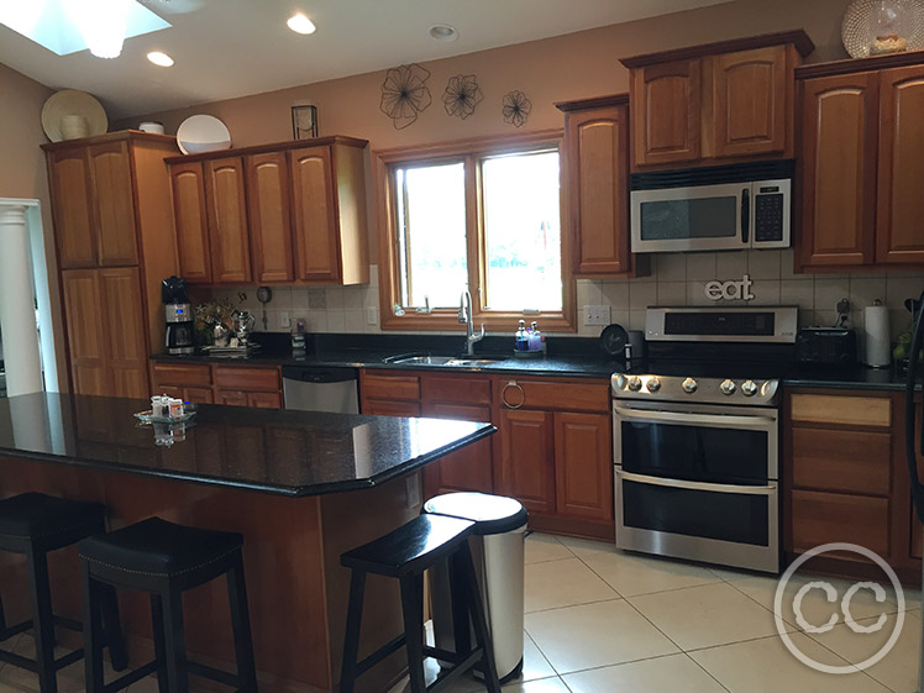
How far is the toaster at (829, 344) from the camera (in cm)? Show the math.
Edge pixels: (795, 346), (856, 346)
Real size ≈ 28.1 cm
Apparent size = 856 - 795 = 61 px
Focal length ≈ 750 px
Depth = focal length · real size / apparent size = 750 · 28.1 / 61 = 345.5 cm
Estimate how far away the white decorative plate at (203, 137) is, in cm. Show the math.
Edge pixels: (175, 135), (230, 135)
Real size ≈ 38.1 cm
Apparent size = 230 - 175 = 55 px
Depth = focal length · real size / apparent size = 750 · 38.1 / 55 = 519.5 cm
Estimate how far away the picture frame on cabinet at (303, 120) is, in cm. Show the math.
Edge pixels: (304, 104), (304, 139)
Real size ≈ 22.3 cm
Apparent size = 139 - 104 = 35 px
Depth = focal length · real size / apparent size = 750 · 22.3 / 35 = 477.9 cm
